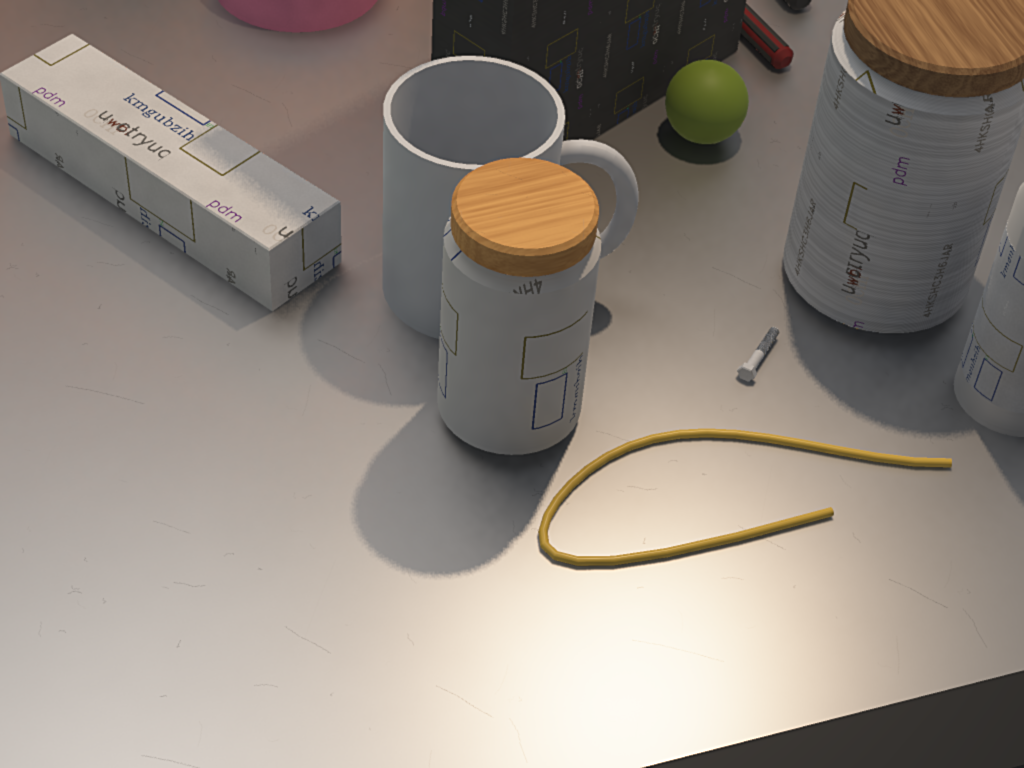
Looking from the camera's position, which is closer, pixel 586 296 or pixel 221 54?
pixel 586 296

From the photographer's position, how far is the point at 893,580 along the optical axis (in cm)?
75.0

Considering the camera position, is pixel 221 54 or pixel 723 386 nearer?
pixel 723 386

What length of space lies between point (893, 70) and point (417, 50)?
1.041 feet

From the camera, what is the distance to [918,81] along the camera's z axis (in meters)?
0.746

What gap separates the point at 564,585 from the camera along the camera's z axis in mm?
739

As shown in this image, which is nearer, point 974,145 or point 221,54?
point 974,145

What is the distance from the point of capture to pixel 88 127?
0.861 m

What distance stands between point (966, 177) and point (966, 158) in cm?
1.2

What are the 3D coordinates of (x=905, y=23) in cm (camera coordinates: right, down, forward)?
(16.5, -15.1, 75.9)

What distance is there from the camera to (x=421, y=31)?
995mm

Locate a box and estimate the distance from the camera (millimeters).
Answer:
[174,170], 843 millimeters

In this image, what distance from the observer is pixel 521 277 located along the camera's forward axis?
0.709 meters

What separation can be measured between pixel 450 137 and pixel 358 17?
0.631 ft

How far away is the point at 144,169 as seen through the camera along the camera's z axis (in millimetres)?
843

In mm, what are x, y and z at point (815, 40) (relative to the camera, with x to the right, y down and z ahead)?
(169, -192, 1010)

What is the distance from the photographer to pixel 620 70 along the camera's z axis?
91.9 cm

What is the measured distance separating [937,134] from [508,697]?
0.294m
